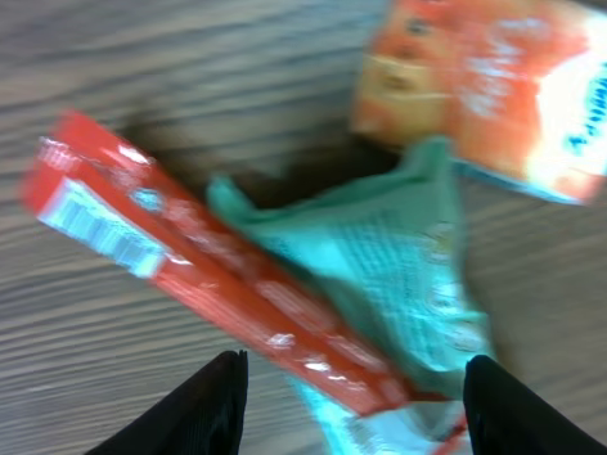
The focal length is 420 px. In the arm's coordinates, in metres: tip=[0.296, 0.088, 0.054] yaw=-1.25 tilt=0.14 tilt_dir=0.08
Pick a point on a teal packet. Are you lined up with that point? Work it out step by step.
Teal packet: at (367, 240)
Going straight down, the gripper lands at: (355, 305)
Gap right in the image ~ 0.003 m
Gap up in the image ~ 0.022 m
Image right, in the arm's axes = (cos(yaw), sin(yaw)) = (cos(-1.25), sin(-1.25)) = (0.315, -0.949)
Image up, in the arm's axes = (-sin(yaw), cos(yaw)) = (0.949, 0.315)
Move = gap right * image right + gap up * image up = 0.003 * (0.315, -0.949) + 0.022 * (0.949, 0.315) = (0.022, 0.004) m
Target = tip + move = (0.296, 0.088) + (0.022, 0.004) = (0.318, 0.092) m
Length of the move = sqrt(0.022**2 + 0.004**2) = 0.022 m
Lined up (within 0.02 m)? 0.022 >= 0.02, so no
